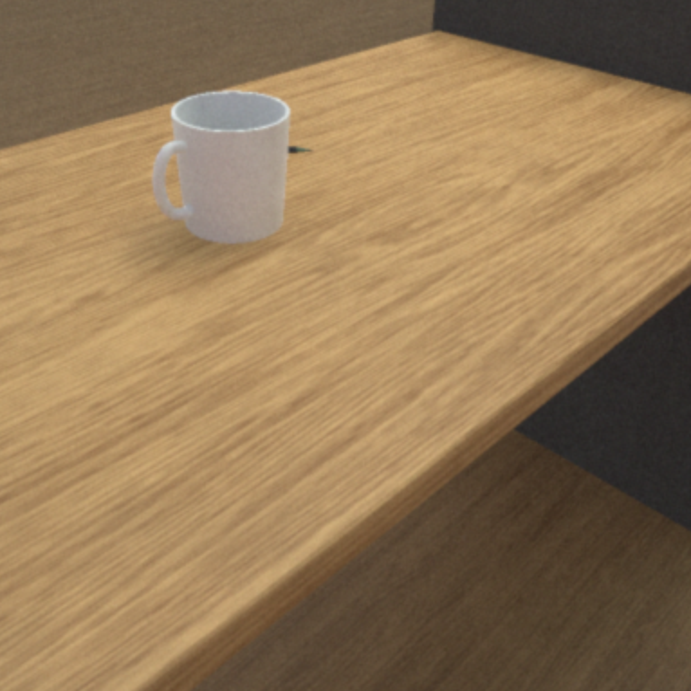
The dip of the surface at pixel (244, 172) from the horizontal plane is 87 degrees.
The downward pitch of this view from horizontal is 36 degrees.
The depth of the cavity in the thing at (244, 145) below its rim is 9.6 centimeters.
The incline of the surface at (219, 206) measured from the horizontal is 86 degrees.
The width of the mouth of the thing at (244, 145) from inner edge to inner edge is 9.2 centimeters.
